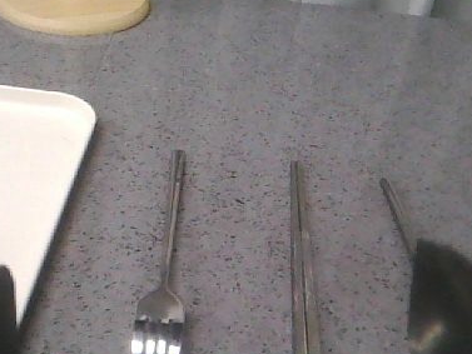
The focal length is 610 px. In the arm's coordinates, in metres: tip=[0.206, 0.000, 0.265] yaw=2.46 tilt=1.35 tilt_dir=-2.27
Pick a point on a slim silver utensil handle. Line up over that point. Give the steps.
Slim silver utensil handle: at (178, 156)
Where the gripper would land: below the image
Error right in the image ≈ -0.014 m
Error up in the image ≈ 0.265 m
Image right, in the arm's axes = (cos(yaw), sin(yaw)) = (cos(2.46), sin(2.46)) = (-0.777, 0.630)
Image up, in the arm's axes = (-sin(yaw), cos(yaw)) = (-0.630, -0.777)
Move = error right * image right + error up * image up = -0.014 * (-0.777, 0.630) + 0.265 * (-0.630, -0.777) = (-0.156, -0.215) m
Target = tip + move = (0.206, 0.000) + (-0.156, -0.215) = (0.050, -0.215) m
Length of the move = sqrt((-0.156)^2 + (-0.215)^2) = 0.266 m
Already lined up (within 0.02 m)? 0.266 >= 0.02, so no
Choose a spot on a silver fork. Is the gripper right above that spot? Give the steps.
Silver fork: at (155, 344)
Where the gripper would land: below the image
Error right in the image ≈ -0.019 m
Error up in the image ≈ 0.112 m
Image right, in the arm's axes = (cos(yaw), sin(yaw)) = (cos(2.46), sin(2.46)) = (-0.777, 0.630)
Image up, in the arm's axes = (-sin(yaw), cos(yaw)) = (-0.630, -0.777)
Move = error right * image right + error up * image up = -0.019 * (-0.777, 0.630) + 0.112 * (-0.630, -0.777) = (-0.056, -0.099) m
Target = tip + move = (0.206, 0.000) + (-0.056, -0.099) = (0.150, -0.099) m
Length of the move = sqrt((-0.056)^2 + (-0.099)^2) = 0.114 m
Lined up (within 0.02 m)? 0.114 >= 0.02, so no
